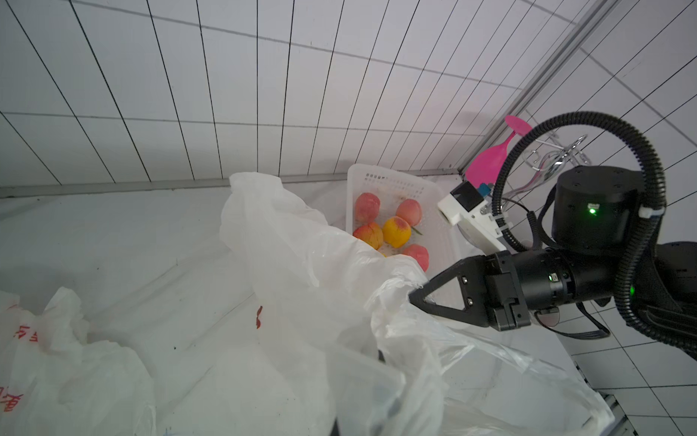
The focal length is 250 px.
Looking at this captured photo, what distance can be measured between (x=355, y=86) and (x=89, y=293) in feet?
1.871

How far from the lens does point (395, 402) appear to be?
0.070m

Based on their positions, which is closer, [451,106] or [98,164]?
[98,164]

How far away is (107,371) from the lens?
35.7 cm

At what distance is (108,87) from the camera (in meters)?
0.408

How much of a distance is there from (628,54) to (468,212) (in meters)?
0.630

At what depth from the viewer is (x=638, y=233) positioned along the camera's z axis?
0.185 m

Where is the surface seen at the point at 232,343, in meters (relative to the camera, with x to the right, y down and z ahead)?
(-0.192, 0.196, 0.429)

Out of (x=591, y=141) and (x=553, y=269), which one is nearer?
(x=553, y=269)

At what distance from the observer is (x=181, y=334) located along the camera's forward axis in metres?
0.415

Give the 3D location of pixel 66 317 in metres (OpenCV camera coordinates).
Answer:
(-0.361, 0.120, 0.342)

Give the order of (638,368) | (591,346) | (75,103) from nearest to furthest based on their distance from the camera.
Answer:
(75,103) < (638,368) < (591,346)

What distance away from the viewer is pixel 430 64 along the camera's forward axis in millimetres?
549

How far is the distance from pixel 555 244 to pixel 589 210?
5.4 cm

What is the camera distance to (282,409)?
1.319 ft

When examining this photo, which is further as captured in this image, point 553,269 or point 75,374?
point 75,374

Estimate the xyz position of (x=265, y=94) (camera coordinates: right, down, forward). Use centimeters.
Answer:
(-15.8, -22.2, 49.2)

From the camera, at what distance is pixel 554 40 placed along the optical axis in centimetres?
59.9

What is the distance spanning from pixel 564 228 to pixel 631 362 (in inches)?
25.49

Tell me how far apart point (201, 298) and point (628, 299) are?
555mm

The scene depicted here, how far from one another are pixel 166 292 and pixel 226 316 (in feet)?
0.340

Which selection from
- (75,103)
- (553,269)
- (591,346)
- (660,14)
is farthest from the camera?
(591,346)

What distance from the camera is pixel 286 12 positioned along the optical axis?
1.310 feet
